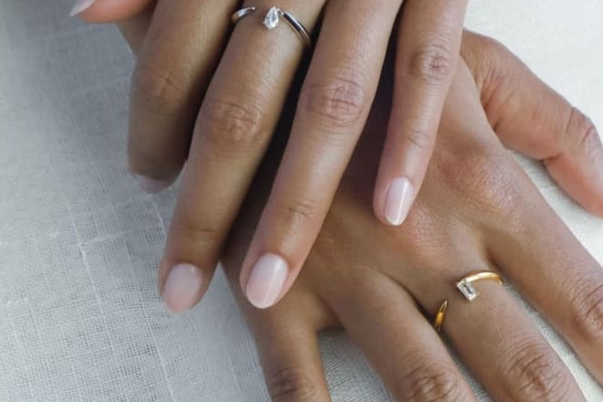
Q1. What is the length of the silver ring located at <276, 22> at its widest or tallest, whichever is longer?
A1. 1.9 centimeters

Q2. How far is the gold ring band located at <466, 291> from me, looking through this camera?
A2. 35.4 centimeters

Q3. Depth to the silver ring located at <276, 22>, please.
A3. 36.1 centimeters

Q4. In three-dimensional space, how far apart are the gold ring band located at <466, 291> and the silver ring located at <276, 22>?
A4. 8.1 centimeters

